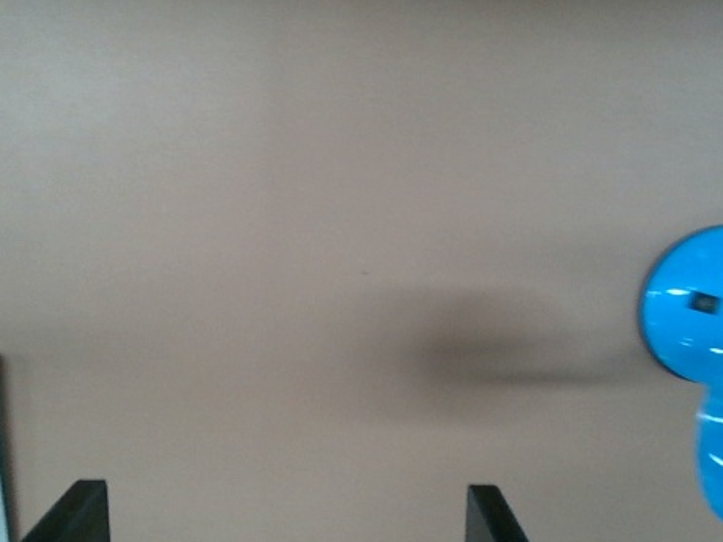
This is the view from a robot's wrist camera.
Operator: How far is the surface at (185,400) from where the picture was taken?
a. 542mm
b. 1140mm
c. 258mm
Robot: a
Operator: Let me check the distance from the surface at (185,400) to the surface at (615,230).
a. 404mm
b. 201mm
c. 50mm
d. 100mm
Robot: a
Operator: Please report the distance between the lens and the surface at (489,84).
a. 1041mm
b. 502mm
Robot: b
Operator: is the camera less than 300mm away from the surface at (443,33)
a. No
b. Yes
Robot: a
